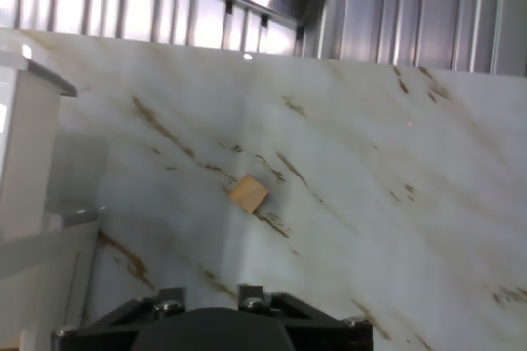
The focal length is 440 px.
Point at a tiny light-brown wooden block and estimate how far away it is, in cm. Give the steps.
Pixel: (248, 194)
Endpoints: (238, 185), (260, 203)
Size in the image = √((260 − 238)² + (203 − 185)²) = 28 px
Actual size ≈ 2.8 cm
Distance = focal length × actual size ÷ size in the image = 440 × 2.8 ÷ 28 = 44.0 cm
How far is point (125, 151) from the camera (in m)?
0.484
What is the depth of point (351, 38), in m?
0.471
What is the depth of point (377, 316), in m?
0.457
